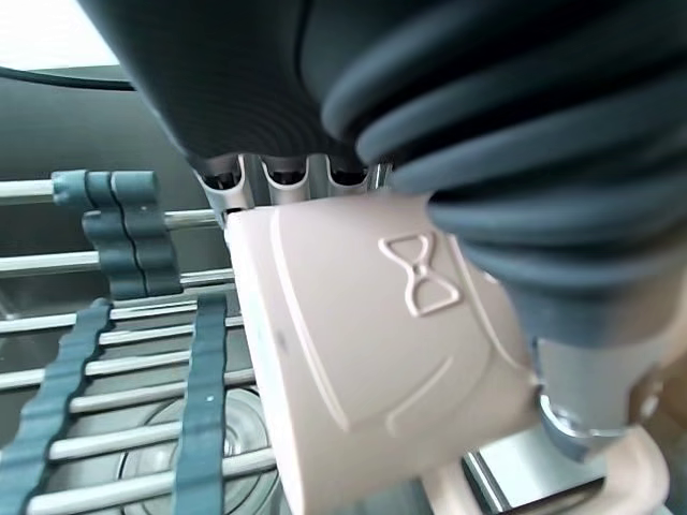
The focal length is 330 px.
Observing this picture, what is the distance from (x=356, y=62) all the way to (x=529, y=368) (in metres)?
0.09

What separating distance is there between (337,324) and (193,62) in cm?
6.0

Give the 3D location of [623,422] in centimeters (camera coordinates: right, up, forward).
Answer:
(6.6, -3.5, 8.1)

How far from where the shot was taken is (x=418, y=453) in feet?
0.27

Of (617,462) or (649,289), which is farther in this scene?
(617,462)

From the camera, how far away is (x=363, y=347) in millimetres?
81

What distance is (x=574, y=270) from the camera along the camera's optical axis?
6.0 cm

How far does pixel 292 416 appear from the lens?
0.248 ft

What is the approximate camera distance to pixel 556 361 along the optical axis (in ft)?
0.26

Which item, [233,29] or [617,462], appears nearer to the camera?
[233,29]

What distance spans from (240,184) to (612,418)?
0.13 metres

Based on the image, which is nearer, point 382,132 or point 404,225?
point 382,132

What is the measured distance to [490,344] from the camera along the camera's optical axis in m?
0.09

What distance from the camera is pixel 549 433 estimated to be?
9.8 cm

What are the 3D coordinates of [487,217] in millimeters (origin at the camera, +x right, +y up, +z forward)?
(27, 11, 65)

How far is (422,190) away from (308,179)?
0.196 ft

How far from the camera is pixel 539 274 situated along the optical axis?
65 mm
